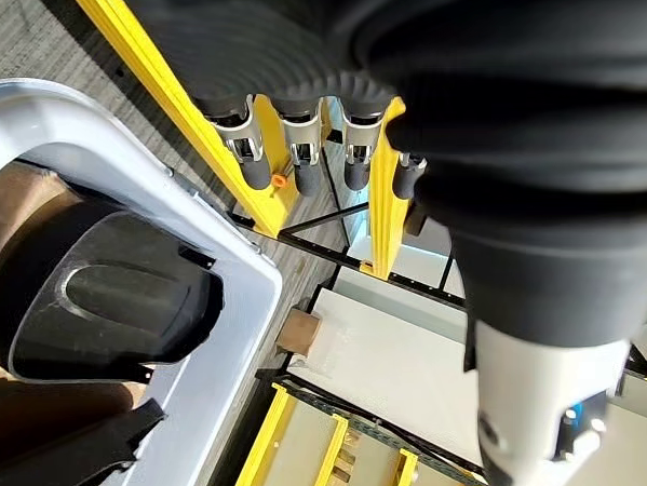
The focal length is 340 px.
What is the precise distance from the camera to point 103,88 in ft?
2.01

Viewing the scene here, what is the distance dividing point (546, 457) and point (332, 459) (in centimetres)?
169.3

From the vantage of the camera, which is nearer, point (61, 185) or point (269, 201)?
point (61, 185)

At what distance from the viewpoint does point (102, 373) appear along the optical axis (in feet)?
0.99

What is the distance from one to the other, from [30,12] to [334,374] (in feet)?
5.74

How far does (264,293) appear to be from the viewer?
46.3cm

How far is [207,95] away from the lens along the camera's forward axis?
0.10 m

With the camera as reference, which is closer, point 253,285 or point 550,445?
point 550,445

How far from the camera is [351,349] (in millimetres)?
1870

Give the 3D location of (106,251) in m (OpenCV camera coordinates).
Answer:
(-0.180, 0.007, 0.282)

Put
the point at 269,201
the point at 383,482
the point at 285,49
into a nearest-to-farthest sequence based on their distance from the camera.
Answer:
1. the point at 285,49
2. the point at 269,201
3. the point at 383,482

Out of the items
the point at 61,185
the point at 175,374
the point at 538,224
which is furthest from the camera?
the point at 175,374

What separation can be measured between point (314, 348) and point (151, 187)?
1.77 m

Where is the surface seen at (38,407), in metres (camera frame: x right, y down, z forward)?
(-0.228, 0.132, 0.265)

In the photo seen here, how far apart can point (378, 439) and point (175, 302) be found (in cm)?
138.2

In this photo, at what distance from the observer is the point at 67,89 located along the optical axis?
6.58 inches

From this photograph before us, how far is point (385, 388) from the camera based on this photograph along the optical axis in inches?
69.58

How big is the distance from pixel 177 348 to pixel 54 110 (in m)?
0.32

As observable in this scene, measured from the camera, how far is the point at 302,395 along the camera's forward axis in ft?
4.92

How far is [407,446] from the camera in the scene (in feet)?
4.83

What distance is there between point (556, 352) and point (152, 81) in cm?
57.9

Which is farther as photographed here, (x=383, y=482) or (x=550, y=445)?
(x=383, y=482)

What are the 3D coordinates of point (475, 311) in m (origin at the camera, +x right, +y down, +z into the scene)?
(0.031, 0.014, 0.069)
